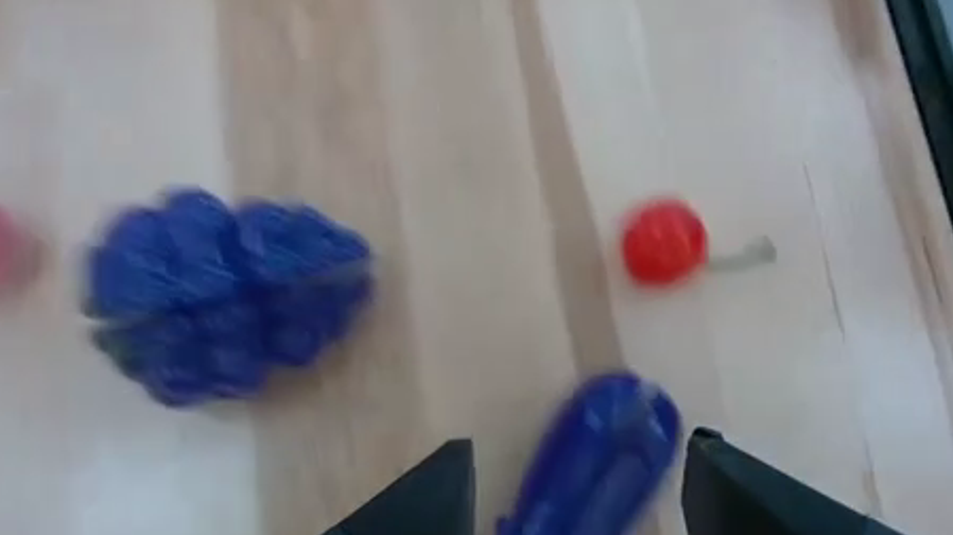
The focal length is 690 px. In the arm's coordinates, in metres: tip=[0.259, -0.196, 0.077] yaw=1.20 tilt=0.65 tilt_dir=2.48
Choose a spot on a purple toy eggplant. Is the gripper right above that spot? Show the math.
Purple toy eggplant: pixel (612, 442)
Spot straight below the gripper: (485, 497)
Gap right in the picture ≈ 0.026 m
Gap up in the picture ≈ 0.011 m
Picture right, in the arm's axes = (cos(yaw), sin(yaw)) = (cos(1.20), sin(1.20)) = (0.362, 0.932)
Picture up, in the arm's axes = (-sin(yaw), cos(yaw)) = (-0.932, 0.362)
Move = gap right · picture right + gap up · picture up = 0.026 · (0.362, 0.932) + 0.011 · (-0.932, 0.362) = (-0.001, 0.028) m
New position = tip + move = (0.259, -0.196) + (-0.001, 0.028) = (0.258, -0.168) m
Length of the move = √((-0.001)² + 0.028²) = 0.028 m
Lined up (within 0.02 m)? 0.028 ≥ 0.02, so no
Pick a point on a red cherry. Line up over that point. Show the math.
Red cherry: pixel (663, 232)
Spot straight below the gripper: (485, 497)
Gap right in the picture ≈ 0.046 m
Gap up in the picture ≈ 0.072 m
Picture right, in the arm's axes = (cos(yaw), sin(yaw)) = (cos(1.20), sin(1.20)) = (0.362, 0.932)
Picture up, in the arm's axes = (-sin(yaw), cos(yaw)) = (-0.932, 0.362)
Move = gap right · picture right + gap up · picture up = 0.046 · (0.362, 0.932) + 0.072 · (-0.932, 0.362) = (-0.050, 0.069) m
New position = tip + move = (0.259, -0.196) + (-0.050, 0.069) = (0.209, -0.127) m
Length of the move = √((-0.050)² + 0.069²) = 0.085 m
Lined up already (within 0.02 m)? 0.085 ≥ 0.02, so no
